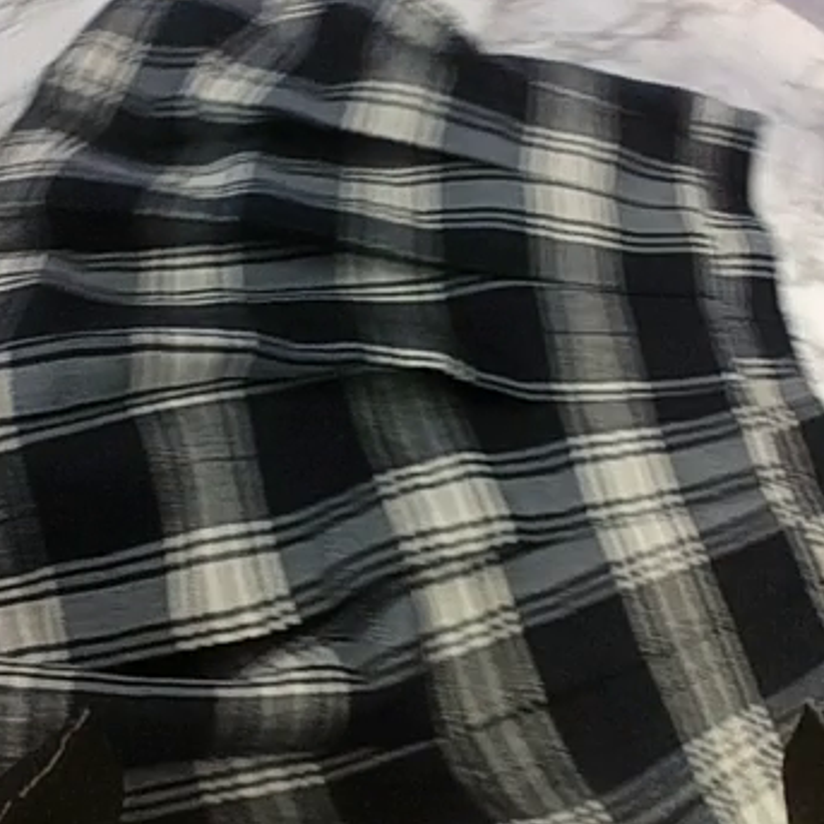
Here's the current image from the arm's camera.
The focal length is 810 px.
**What is the Euclidean distance from the gripper fingertips to the plaid cloth at <395, 464> (cm)?**
20.3 cm

